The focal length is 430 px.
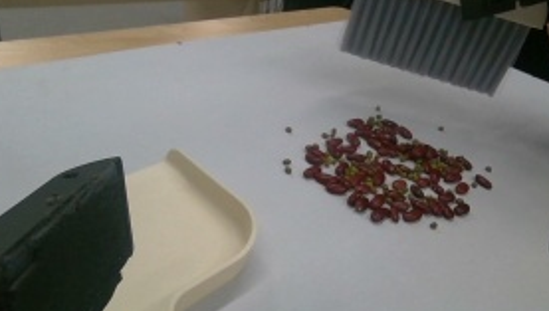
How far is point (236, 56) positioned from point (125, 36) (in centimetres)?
14.4

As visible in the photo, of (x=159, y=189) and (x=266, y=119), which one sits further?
(x=266, y=119)

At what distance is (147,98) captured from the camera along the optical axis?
0.359 meters

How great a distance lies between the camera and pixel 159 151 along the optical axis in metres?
0.300

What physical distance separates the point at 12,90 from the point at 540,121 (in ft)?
1.629

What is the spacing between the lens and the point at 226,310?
205 millimetres

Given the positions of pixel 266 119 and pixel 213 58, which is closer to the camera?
pixel 266 119

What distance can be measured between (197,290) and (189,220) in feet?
0.193

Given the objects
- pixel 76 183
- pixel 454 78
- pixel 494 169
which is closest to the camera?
pixel 76 183

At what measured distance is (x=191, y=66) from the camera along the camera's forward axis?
1.386 feet

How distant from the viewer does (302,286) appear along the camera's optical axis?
223 millimetres

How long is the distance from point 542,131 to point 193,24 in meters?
0.439

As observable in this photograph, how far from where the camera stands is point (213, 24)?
23.47 inches

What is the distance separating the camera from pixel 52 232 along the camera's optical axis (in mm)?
66

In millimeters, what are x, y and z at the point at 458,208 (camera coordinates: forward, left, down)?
(293, -129, 37)

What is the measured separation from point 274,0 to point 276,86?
1507 mm

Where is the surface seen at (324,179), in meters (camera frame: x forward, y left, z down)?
(0.298, -0.035, 0.017)

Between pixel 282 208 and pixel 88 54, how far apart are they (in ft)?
0.930

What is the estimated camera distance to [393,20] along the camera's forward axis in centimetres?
36.9

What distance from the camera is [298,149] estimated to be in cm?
33.1

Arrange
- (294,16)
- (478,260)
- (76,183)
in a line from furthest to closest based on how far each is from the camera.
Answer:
(294,16), (478,260), (76,183)

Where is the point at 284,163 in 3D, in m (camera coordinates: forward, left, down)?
(0.311, -0.008, 0.006)

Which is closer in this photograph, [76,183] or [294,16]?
[76,183]
